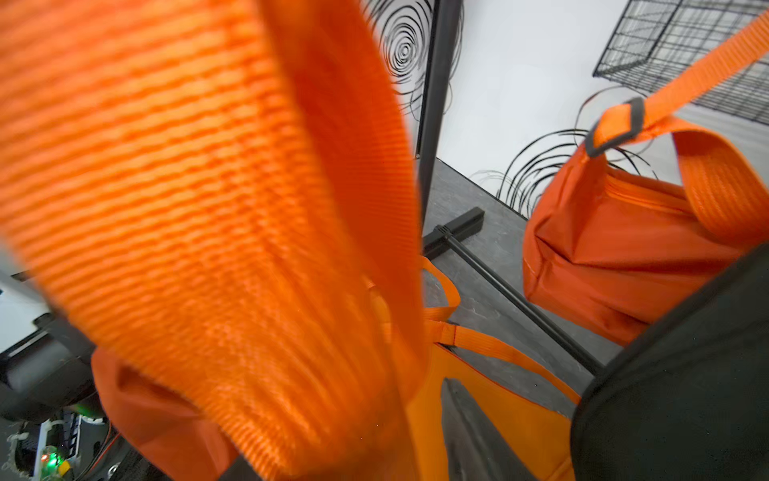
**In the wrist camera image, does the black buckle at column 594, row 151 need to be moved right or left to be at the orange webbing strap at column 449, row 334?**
Left

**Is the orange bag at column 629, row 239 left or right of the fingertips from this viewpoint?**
Right

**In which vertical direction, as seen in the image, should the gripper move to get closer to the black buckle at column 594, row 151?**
Up

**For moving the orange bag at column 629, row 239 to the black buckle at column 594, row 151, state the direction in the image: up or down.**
Up

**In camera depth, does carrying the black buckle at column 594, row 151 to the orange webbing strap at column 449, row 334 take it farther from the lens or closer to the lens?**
Farther

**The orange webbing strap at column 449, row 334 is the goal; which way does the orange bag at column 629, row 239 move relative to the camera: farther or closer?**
Farther

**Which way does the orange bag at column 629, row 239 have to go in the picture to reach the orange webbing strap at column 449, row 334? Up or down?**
Down

